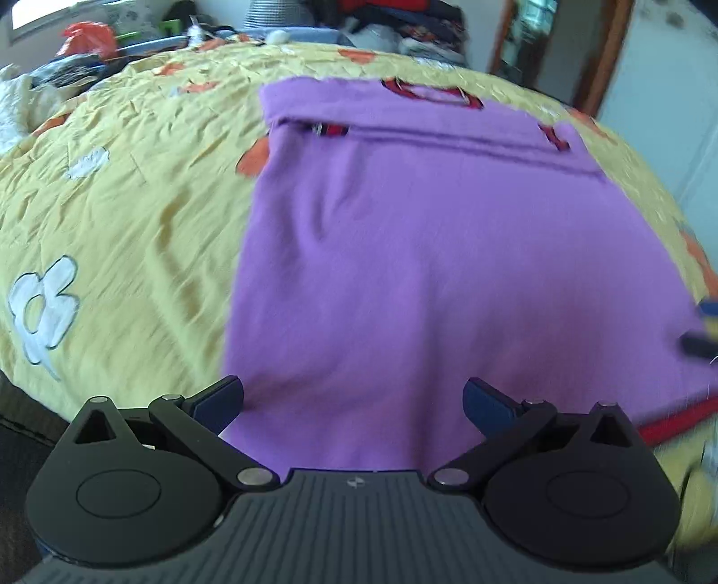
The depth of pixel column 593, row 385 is 0.169 m.
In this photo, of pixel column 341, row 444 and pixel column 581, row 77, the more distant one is pixel column 581, row 77.
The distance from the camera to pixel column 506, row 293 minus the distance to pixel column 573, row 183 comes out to -0.130 m.
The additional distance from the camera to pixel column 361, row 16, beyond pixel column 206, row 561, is 1.438 m.
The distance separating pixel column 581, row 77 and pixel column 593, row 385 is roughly 2.952 m.
